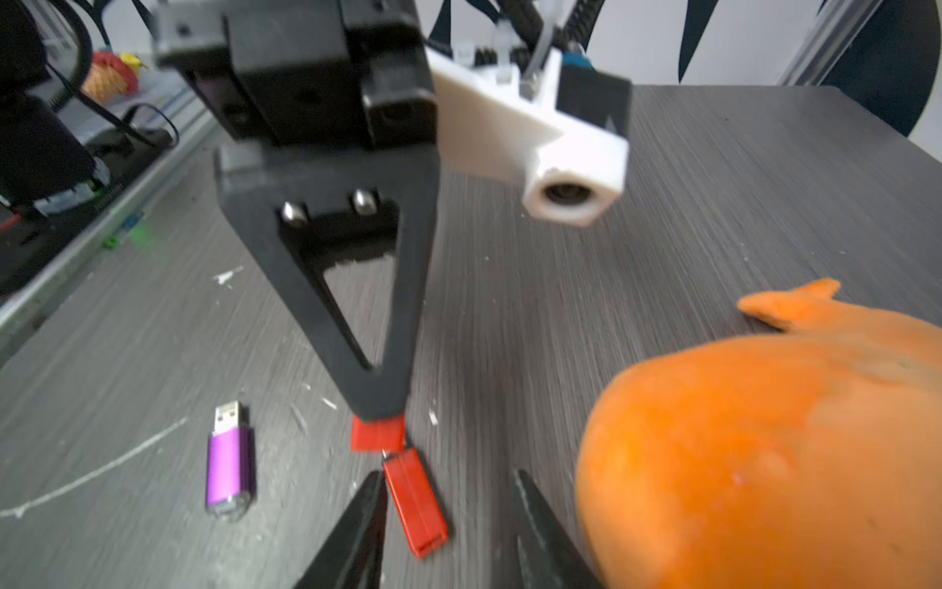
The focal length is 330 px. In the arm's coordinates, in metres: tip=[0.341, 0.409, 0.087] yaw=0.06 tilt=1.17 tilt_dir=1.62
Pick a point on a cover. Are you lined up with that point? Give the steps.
Cover: pixel (377, 434)
Spot straight below the gripper: (452, 526)
Gap right in the image ≈ -0.025 m
Gap up in the image ≈ 0.015 m
Image right, in the arm's axes = (cos(yaw), sin(yaw)) = (cos(0.06), sin(0.06)) = (0.998, 0.060)
Image up, in the arm's axes = (-sin(yaw), cos(yaw)) = (-0.060, 0.998)
Move = gap right × image right + gap up × image up = -0.025 × (0.998, 0.060) + 0.015 × (-0.060, 0.998) = (-0.026, 0.013) m
Target = tip + move = (0.341, 0.409) + (-0.026, 0.013) = (0.315, 0.422) m
Length of the move = √((-0.026)² + 0.013²) = 0.029 m
Lined up (within 0.02 m)? 0.029 ≥ 0.02, so no
